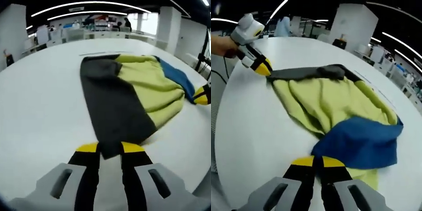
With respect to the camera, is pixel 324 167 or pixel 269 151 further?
pixel 269 151

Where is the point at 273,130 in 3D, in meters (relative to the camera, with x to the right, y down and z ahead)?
(-0.070, 0.040, 0.138)

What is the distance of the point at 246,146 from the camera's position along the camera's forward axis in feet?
0.35

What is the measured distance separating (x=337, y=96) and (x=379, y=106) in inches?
5.80

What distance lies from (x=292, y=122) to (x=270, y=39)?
122.8cm

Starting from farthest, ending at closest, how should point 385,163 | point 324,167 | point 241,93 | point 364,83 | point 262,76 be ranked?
point 364,83, point 262,76, point 241,93, point 385,163, point 324,167

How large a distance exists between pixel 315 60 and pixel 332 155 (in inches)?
15.91

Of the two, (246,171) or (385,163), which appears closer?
(246,171)

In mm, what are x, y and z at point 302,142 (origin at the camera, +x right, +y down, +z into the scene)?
(-22, 57, 134)

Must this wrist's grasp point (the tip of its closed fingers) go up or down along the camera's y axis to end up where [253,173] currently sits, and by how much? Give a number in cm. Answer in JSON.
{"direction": "down", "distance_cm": 2.8}

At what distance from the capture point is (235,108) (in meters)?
0.15

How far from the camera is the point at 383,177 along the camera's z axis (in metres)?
0.10

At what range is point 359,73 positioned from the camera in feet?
1.45

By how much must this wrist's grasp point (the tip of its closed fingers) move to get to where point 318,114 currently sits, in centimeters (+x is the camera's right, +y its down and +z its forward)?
(-0.6, -4.9, 3.4)

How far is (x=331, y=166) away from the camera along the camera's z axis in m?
0.08

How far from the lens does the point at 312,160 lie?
89 mm

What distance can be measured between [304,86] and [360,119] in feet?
0.49

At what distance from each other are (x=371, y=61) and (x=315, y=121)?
107.33 inches

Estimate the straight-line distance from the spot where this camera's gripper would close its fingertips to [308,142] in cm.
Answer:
2.8

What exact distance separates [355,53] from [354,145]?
10.047 ft

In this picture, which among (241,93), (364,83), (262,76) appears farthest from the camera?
(364,83)

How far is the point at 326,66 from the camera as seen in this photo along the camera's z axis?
31.2 centimetres

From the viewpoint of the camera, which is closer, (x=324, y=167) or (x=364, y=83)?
(x=324, y=167)

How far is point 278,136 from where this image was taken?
0.13 m

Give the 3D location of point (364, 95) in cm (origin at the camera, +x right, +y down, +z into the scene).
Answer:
(15.0, -3.3, 26.3)

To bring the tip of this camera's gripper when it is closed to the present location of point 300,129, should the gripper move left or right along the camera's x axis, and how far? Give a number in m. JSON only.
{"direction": "left", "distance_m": 0.037}

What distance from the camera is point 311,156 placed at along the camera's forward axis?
0.10 metres
